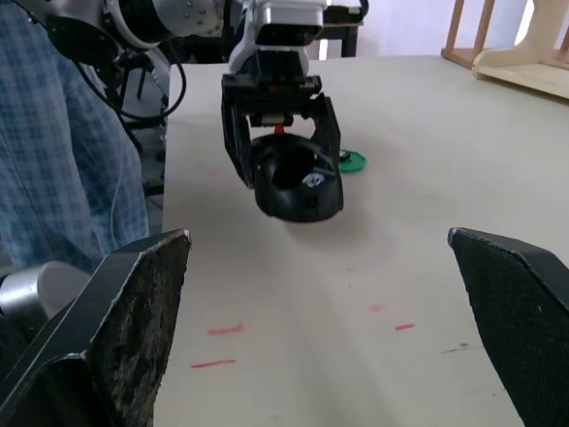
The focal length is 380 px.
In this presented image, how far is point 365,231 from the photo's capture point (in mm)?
284

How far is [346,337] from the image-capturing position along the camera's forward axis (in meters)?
0.203

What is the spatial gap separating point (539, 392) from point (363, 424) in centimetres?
11.2

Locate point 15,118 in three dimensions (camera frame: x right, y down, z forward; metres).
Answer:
(-0.492, -0.172, 0.687)

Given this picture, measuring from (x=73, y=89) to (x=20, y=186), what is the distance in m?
0.227

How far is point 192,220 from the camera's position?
29.4cm

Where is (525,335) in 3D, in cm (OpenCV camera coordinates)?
(4.6, 2.3, 7.1)

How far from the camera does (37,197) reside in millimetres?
778

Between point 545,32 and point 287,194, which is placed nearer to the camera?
point 287,194

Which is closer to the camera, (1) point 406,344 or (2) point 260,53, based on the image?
(1) point 406,344

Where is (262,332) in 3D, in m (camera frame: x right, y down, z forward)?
(-0.012, 0.064, 0.205)

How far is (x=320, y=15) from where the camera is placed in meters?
0.248

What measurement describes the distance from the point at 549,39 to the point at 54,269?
2.861ft

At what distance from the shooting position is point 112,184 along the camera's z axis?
0.961 metres

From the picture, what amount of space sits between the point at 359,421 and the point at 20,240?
89.3 cm

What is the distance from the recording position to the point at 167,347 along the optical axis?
83mm

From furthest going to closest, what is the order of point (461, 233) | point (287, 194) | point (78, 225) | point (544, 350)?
point (78, 225), point (287, 194), point (461, 233), point (544, 350)

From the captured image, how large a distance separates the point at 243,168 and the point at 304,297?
98 mm

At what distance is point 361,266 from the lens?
0.823 feet

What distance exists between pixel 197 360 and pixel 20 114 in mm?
710

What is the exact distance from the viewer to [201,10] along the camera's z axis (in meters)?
0.338

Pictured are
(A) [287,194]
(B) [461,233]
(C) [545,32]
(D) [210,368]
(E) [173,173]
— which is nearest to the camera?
(B) [461,233]

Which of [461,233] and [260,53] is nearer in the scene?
[461,233]
